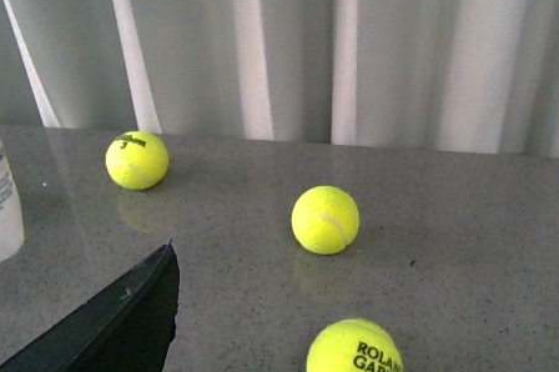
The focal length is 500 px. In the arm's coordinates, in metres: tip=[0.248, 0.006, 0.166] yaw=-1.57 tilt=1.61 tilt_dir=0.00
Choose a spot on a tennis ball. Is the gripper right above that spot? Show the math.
Tennis ball: pixel (354, 366)
Where the gripper would land: below the picture
Offset right in the picture ≈ -0.001 m
Offset up in the picture ≈ 0.146 m
Picture right, in the arm's axes = (cos(yaw), sin(yaw)) = (cos(-1.57), sin(-1.57)) = (0.001, -1.000)
Picture up, in the arm's axes = (-sin(yaw), cos(yaw)) = (1.000, 0.001)
Move = offset right × picture right + offset up × picture up = -0.001 × (0.001, -1.000) + 0.146 × (1.000, 0.001) = (0.146, 0.001) m
Target = tip + move = (0.248, 0.006) + (0.146, 0.001) = (0.394, 0.007) m
Distance to move = √(0.146² + 0.001²) = 0.146 m
Lined up (within 0.02 m)? 0.146 ≥ 0.02, so no
